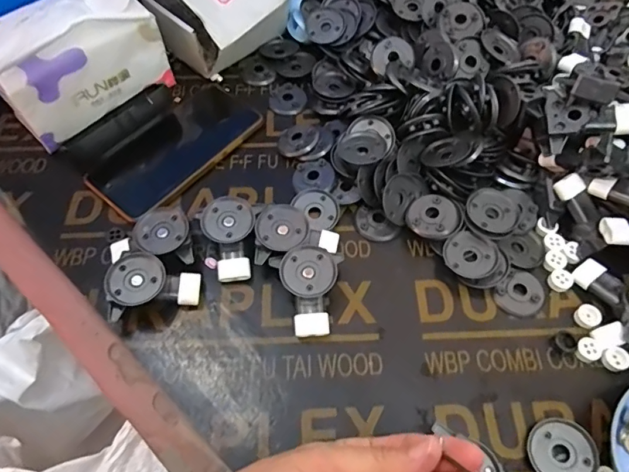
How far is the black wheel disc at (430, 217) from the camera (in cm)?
39.5
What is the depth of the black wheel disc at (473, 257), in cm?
37.9
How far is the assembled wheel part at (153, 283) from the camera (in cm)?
36.2
